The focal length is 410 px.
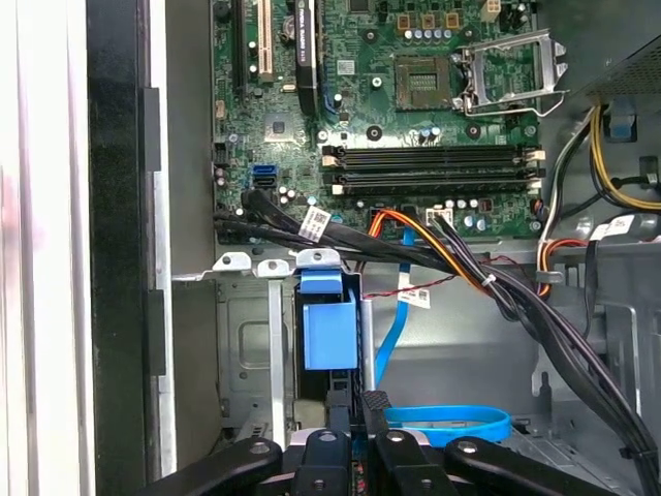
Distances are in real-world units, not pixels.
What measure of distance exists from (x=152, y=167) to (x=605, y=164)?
0.334 metres

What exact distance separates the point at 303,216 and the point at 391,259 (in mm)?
85

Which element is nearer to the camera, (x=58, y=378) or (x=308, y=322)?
(x=308, y=322)

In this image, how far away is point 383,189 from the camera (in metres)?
0.286

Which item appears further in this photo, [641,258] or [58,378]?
[58,378]

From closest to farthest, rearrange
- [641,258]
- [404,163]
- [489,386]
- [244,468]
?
[244,468] → [641,258] → [404,163] → [489,386]

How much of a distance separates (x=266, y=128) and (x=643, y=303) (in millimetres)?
262

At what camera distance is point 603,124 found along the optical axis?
12.62 inches

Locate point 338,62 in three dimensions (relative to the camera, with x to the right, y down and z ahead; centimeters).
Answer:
(0.8, -14.5, 31.2)

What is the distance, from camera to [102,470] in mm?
145

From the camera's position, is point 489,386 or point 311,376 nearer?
point 311,376

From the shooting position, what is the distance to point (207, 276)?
0.562ft

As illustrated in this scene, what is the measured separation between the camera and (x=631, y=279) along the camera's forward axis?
22.3 cm

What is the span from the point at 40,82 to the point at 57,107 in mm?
25

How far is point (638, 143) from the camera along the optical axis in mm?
322

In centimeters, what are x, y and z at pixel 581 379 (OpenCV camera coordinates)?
(12.5, 6.3, 20.0)

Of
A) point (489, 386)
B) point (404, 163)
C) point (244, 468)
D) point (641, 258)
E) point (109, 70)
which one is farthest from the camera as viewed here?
point (489, 386)

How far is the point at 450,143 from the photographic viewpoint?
0.310m

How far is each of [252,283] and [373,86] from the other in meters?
0.177

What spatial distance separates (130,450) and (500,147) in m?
0.295

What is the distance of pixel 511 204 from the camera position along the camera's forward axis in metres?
0.309

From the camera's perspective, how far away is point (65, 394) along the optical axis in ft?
1.057

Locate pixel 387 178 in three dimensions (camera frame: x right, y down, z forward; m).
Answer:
(0.044, -0.054, 0.299)
